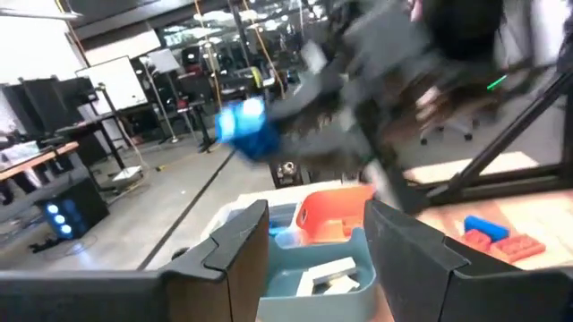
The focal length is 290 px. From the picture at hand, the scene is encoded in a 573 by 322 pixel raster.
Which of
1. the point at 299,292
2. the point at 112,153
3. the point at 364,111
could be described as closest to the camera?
the point at 364,111

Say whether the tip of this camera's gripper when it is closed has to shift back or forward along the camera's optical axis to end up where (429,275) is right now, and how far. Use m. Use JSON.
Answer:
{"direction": "back", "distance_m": 0.044}

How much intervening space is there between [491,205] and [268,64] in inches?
165.08

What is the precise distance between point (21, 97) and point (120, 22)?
2.053 metres

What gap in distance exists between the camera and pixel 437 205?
61.3cm

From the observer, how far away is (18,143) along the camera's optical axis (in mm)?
3080

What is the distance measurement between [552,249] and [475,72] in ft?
1.336

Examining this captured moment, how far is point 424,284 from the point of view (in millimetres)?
67

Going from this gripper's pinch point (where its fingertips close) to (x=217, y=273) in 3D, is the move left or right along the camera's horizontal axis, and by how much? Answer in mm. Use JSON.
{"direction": "left", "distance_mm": 24}

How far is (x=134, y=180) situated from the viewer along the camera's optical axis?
405.2 centimetres

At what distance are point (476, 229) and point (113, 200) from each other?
13.652ft

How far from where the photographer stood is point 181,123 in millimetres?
4971

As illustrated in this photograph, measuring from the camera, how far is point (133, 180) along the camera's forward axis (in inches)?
159.11

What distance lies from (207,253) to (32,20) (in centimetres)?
590.1

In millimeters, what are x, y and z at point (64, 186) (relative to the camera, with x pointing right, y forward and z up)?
(-2375, 3023, -236)

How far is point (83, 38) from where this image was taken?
4.667m

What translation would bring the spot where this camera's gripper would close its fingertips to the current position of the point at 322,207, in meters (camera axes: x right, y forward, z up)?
(0.065, 0.542, -0.079)

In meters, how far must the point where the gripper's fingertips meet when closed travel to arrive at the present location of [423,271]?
0.047

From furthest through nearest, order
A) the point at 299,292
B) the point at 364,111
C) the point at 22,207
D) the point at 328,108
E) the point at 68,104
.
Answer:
the point at 68,104, the point at 22,207, the point at 299,292, the point at 328,108, the point at 364,111

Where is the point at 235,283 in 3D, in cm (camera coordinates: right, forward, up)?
(-1.2, 6.4, -2.7)

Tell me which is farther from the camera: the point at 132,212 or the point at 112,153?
the point at 112,153

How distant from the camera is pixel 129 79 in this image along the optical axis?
4033mm

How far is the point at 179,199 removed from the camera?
3.239 m

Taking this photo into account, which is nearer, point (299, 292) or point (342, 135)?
point (342, 135)

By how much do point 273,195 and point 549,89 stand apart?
0.643m

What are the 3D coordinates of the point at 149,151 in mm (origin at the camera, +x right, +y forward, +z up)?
(-2600, 5387, 233)

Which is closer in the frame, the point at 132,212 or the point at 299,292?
the point at 299,292
